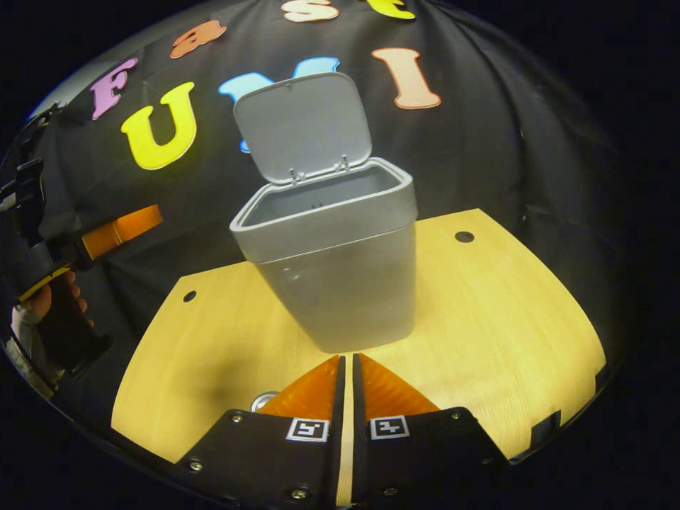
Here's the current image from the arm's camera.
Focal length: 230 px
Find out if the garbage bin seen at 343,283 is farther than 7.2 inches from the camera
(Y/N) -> Y
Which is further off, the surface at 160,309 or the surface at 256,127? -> the surface at 160,309
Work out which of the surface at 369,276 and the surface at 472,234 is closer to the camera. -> the surface at 369,276
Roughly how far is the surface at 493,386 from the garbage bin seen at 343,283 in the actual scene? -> 11.6 inches
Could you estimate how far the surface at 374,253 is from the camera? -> 8.9 inches
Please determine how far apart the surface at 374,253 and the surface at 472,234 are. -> 19.0 inches
